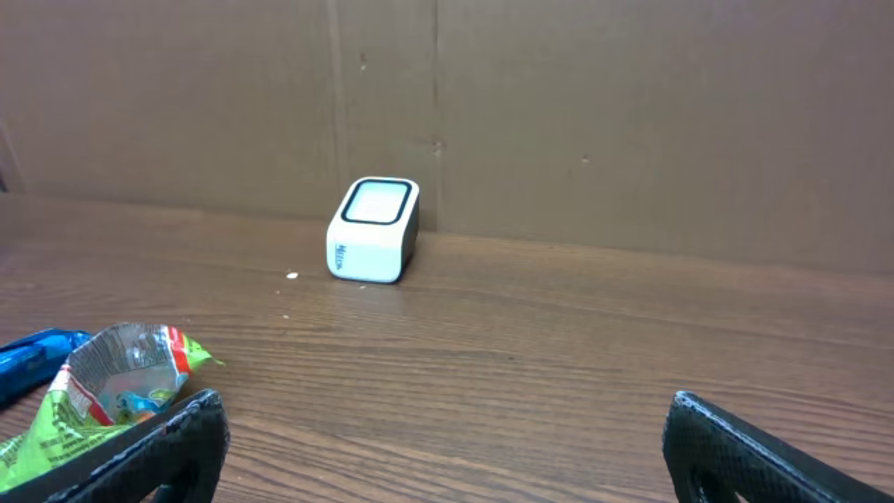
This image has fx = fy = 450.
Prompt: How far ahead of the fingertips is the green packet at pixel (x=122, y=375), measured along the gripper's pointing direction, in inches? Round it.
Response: Close to 7 inches.

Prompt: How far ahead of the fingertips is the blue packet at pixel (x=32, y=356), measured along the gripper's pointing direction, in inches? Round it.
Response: Close to 8 inches.

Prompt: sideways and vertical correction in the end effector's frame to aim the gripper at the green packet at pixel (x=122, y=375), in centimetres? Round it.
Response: Move the gripper 22 centimetres to the left and 13 centimetres down.

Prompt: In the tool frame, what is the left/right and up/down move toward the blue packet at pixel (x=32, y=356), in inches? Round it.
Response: In the end effector's frame, pointing the fingers straight at the blue packet at pixel (x=32, y=356) calls for a shift of 13 inches to the left and 6 inches down.

